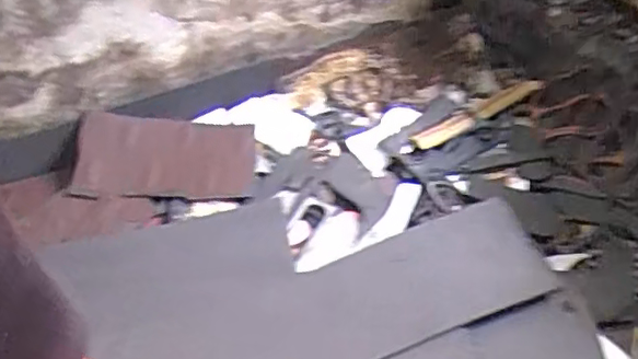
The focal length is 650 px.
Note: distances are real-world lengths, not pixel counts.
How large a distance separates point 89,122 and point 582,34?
1.291 m

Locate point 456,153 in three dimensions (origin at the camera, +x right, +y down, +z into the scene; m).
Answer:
(0.356, -0.066, 1.681)

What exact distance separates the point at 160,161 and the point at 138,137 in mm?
86

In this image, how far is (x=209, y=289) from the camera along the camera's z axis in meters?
1.656

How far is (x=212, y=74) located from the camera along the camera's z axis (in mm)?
1849

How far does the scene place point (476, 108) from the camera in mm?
1757

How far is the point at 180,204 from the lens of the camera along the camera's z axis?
171.4 cm

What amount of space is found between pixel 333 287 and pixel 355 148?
1.285 feet

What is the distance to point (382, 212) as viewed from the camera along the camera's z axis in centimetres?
159.1

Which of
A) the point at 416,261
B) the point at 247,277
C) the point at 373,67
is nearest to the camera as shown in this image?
the point at 416,261

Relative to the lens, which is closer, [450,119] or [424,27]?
[450,119]

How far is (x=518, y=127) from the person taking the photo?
5.506 ft

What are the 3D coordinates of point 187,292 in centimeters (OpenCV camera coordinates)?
(-33.7, 29.0, 166.1)

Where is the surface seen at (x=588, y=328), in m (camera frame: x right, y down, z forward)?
(0.529, 0.293, 1.288)

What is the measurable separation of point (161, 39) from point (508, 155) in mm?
921

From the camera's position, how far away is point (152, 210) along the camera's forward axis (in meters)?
1.719

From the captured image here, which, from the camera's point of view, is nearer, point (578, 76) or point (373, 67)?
point (578, 76)

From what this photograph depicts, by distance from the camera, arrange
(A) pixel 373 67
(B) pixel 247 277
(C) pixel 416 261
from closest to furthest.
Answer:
(C) pixel 416 261
(B) pixel 247 277
(A) pixel 373 67

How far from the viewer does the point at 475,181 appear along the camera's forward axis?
5.316ft

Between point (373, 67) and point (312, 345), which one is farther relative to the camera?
point (373, 67)

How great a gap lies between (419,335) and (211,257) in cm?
58.4

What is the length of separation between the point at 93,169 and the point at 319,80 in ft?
2.223

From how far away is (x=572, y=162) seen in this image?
1560mm
